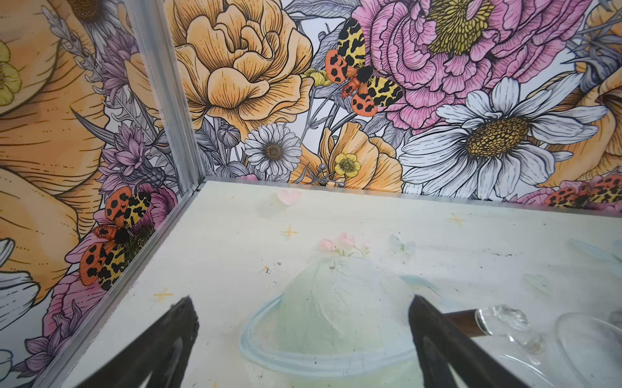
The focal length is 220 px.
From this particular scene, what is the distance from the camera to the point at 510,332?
0.181 meters

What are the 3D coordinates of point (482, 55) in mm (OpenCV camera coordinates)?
(297, -204, 362)

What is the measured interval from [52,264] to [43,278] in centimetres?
1.5

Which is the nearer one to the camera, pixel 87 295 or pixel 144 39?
pixel 87 295

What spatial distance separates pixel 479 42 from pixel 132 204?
0.625 metres

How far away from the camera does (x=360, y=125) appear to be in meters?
0.443

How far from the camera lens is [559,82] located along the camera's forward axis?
372 mm

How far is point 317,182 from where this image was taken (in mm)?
526

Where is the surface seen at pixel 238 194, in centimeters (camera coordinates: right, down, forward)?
(-13.6, 1.5, 46.1)

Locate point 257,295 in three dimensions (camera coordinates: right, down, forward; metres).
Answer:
(-0.063, 0.137, 0.295)

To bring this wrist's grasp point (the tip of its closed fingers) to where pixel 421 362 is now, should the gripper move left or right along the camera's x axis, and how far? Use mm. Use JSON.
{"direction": "right", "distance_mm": 48}

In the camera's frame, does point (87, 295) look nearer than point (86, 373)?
No

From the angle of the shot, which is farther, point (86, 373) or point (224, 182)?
point (224, 182)

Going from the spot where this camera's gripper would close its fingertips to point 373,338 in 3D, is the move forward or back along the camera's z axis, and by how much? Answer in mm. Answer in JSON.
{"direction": "forward", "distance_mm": 167}

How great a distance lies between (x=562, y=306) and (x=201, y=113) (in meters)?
0.665

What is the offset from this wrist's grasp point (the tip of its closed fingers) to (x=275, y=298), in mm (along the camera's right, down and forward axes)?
(-37, 90, 199)

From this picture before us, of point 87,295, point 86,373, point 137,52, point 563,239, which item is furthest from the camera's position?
point 563,239

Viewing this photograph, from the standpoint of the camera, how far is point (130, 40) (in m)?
0.341

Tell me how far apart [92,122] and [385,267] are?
45.6 cm

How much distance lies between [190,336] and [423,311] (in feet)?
0.310

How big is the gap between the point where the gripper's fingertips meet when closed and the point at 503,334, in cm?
20.3

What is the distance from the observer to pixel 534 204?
0.508 metres

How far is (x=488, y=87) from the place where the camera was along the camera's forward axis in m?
0.385

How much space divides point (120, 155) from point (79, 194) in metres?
0.079

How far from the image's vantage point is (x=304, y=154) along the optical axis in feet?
1.607

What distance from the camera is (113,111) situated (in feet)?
1.052

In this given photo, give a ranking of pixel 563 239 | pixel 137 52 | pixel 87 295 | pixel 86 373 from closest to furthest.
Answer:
pixel 86 373 → pixel 87 295 → pixel 137 52 → pixel 563 239
